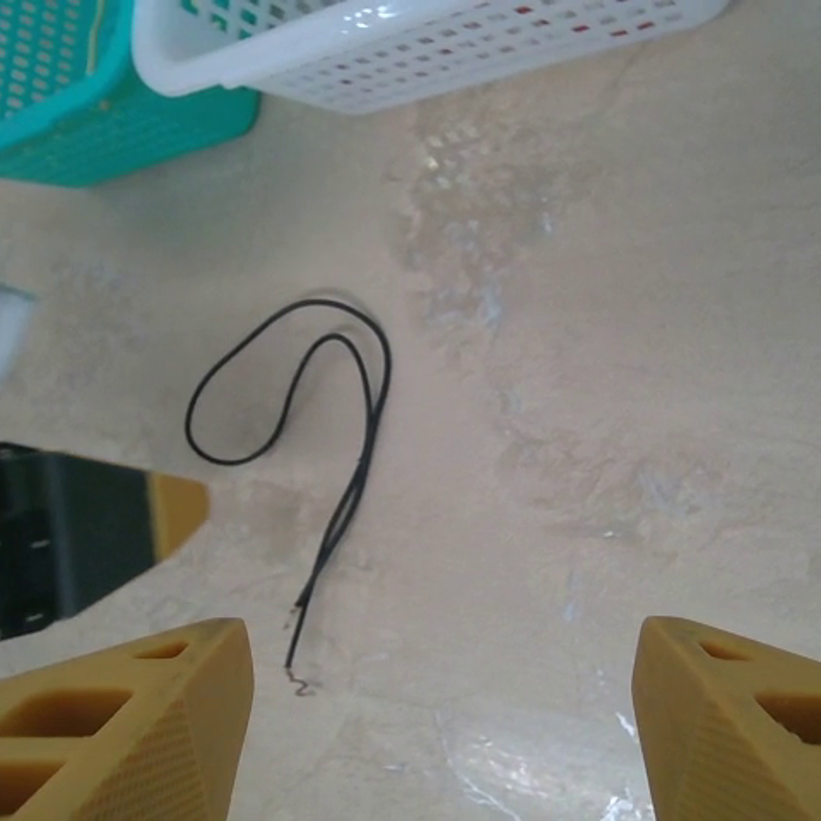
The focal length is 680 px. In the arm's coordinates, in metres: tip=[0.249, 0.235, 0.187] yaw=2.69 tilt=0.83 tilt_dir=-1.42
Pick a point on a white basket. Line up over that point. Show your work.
White basket: at (318, 41)
Going straight down, the gripper lands at: (707, 580)
Gap right in the image ~ -0.090 m
Gap up in the image ~ 0.180 m
Image right, in the arm's axes = (cos(yaw), sin(yaw)) = (cos(2.69), sin(2.69)) = (-0.900, 0.436)
Image up, in the arm's axes = (-sin(yaw), cos(yaw)) = (-0.436, -0.900)
Move = gap right * image right + gap up * image up = -0.090 * (-0.900, 0.436) + 0.180 * (-0.436, -0.900) = (0.003, -0.201) m
Goal = tip + move = (0.249, 0.235) + (0.003, -0.201) = (0.252, 0.034) m
Length of the move = sqrt(0.003**2 + (-0.201)**2) = 0.201 m
Lined up before the move (within 0.02 m)? 0.201 >= 0.02, so no
